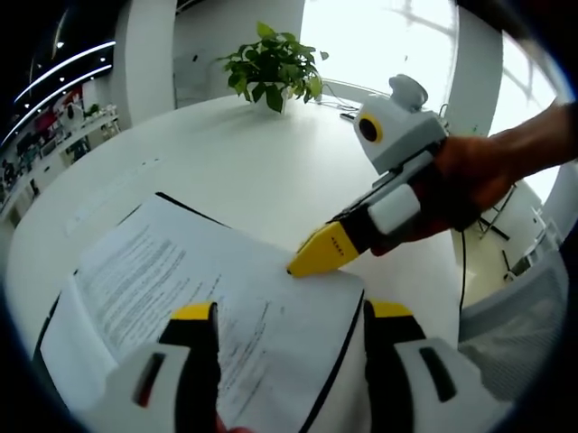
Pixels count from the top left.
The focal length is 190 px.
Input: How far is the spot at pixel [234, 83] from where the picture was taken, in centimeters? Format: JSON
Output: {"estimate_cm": 55.9}
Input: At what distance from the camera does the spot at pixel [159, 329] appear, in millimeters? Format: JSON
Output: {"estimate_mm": 111}
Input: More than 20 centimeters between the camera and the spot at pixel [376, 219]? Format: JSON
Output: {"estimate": false}
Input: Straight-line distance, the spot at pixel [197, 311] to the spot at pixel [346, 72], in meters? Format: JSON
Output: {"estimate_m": 2.362}
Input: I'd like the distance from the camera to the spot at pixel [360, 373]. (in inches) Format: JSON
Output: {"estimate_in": 4.3}
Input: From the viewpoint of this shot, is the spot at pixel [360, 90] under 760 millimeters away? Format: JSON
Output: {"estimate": false}
